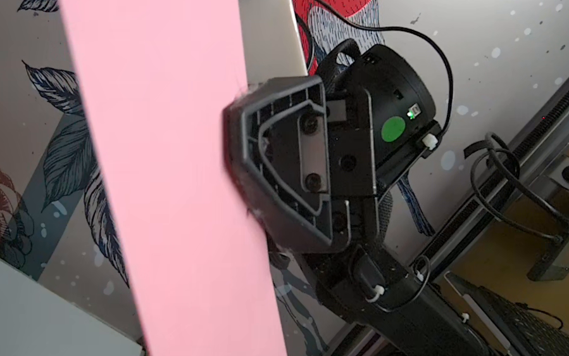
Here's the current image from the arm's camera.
Q: What is the distance between the camera and the spot at (33,135), in mm?
A: 607
Q: I need the actual distance from the spot at (351,235) to the spot at (500,310), not the on-screen one. (in mm)
A: 520
Q: please estimate depth for the spot at (500,310)
(in mm)
A: 629
Q: I need the actual distance from the spot at (392,174) to the spot at (10,220), not the on-screen one. (in mm)
A: 648
Q: From where the camera stands, is the spot at (392,174) or the spot at (439,334) closer?
A: spot at (392,174)
